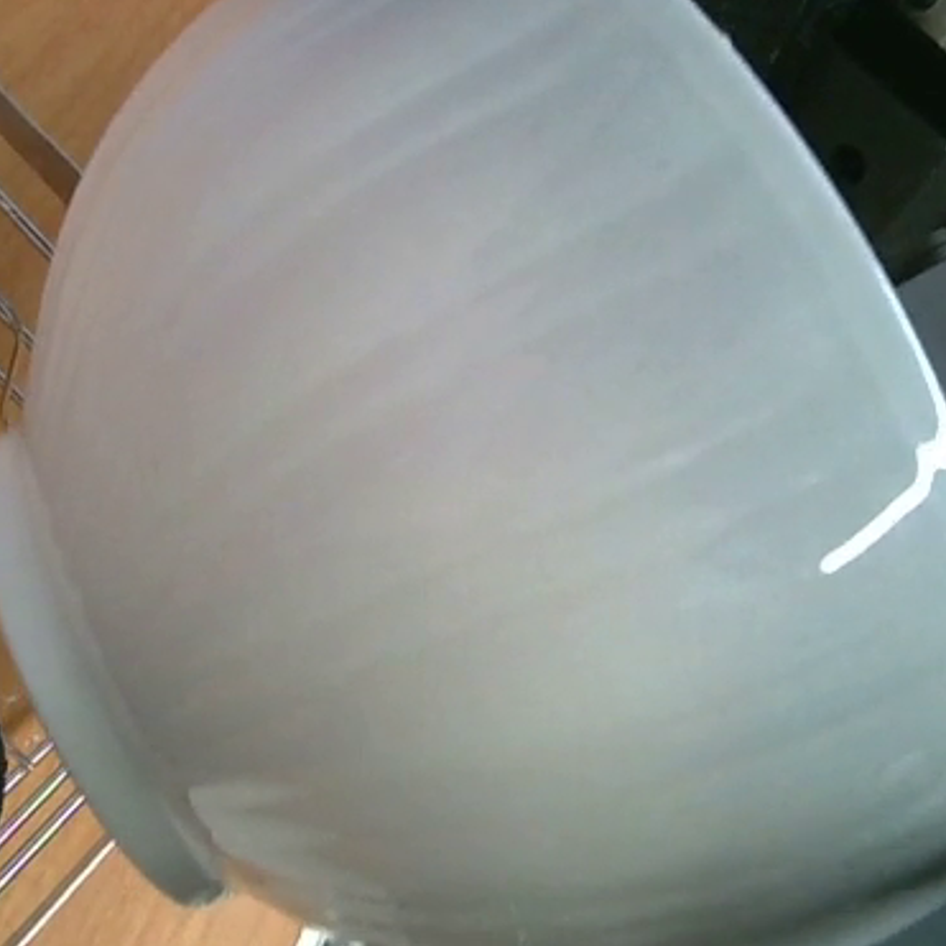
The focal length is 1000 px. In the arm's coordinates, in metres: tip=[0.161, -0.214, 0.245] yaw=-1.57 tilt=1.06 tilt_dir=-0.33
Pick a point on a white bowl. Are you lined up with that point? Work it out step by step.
White bowl: at (493, 552)
Where the gripper would land if lowered straight down: (465, 746)
Offset right in the picture ≈ -0.019 m, after correcting for the viewing angle (in raw pixels, the point is right of the landing spot)
Offset up in the picture ≈ 0.004 m
Picture right, in the arm's axes = (cos(yaw), sin(yaw)) = (cos(-1.57), sin(-1.57)) = (0.001, -1.000)
Picture up, in the arm's axes = (-sin(yaw), cos(yaw)) = (1.000, 0.001)
Move = offset right × picture right + offset up × picture up = -0.019 × (0.001, -1.000) + 0.004 × (1.000, 0.001) = (0.004, 0.019) m
Goal = tip + move = (0.161, -0.214) + (0.004, 0.019) = (0.165, -0.195) m
Length of the move = √(0.004² + 0.019²) = 0.019 m
Lined up (within 0.02 m)? 0.019 < 0.02, so yes
